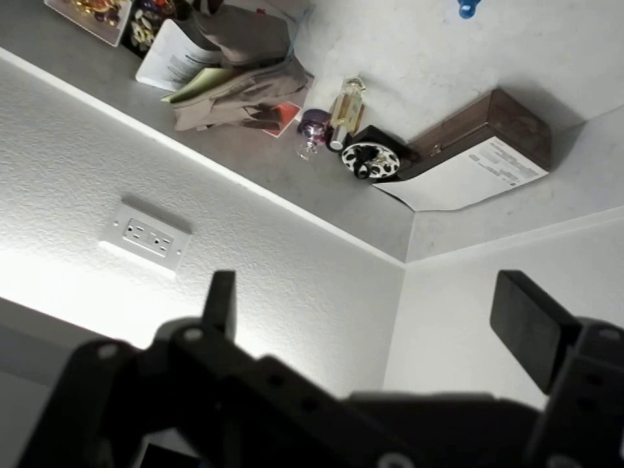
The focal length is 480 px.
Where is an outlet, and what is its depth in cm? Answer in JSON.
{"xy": [143, 236], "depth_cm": 68.5}
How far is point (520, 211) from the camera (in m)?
0.696
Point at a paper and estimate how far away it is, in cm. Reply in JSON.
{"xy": [175, 60], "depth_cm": 65.1}
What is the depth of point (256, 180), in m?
0.776
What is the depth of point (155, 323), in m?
0.669
